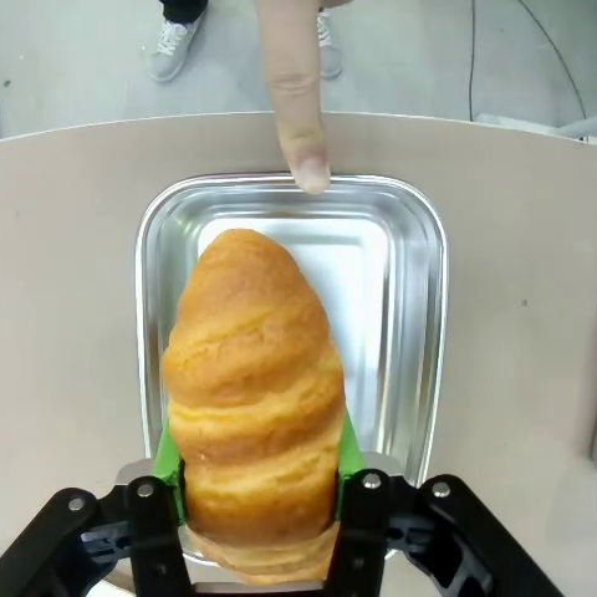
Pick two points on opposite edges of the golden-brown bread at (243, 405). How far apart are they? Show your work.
Real span: about 4.6 cm
Edge pixels: (168, 400), (343, 413)
Span in pixels = sqrt((343 - 168)^2 + (413 - 400)^2) = 175 px
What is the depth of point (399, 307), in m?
0.210
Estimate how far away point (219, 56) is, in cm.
103.3
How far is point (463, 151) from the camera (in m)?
0.207
